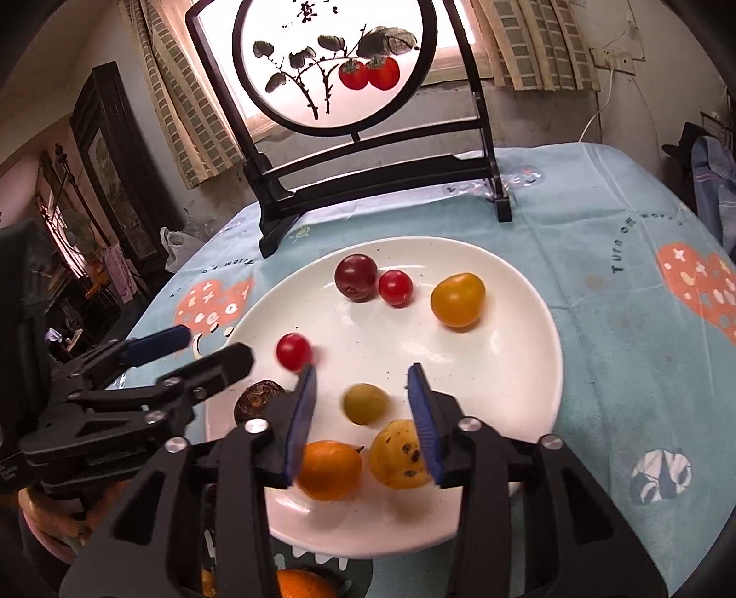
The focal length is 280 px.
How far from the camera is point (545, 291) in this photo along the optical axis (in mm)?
193

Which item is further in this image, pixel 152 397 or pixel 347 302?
pixel 347 302

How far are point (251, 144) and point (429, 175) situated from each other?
27.7 cm

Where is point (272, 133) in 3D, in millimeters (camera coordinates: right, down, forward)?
(-369, -668, 946)

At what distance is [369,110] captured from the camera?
298 mm

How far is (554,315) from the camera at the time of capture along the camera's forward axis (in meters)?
0.17

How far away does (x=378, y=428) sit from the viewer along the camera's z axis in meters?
0.17

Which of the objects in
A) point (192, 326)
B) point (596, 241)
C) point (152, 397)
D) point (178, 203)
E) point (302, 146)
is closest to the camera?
point (152, 397)

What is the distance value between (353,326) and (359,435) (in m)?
0.10

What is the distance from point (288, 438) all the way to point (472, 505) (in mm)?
55

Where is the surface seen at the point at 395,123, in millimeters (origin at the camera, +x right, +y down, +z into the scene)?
(106, -606, 827)

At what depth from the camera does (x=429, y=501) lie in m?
0.12

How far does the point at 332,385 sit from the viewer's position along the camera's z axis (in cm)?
20.3

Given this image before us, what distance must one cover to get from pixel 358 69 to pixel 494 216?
24.7 cm

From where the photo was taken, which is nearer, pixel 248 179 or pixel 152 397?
pixel 152 397

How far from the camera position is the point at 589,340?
0.482 ft

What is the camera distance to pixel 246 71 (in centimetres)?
29.7
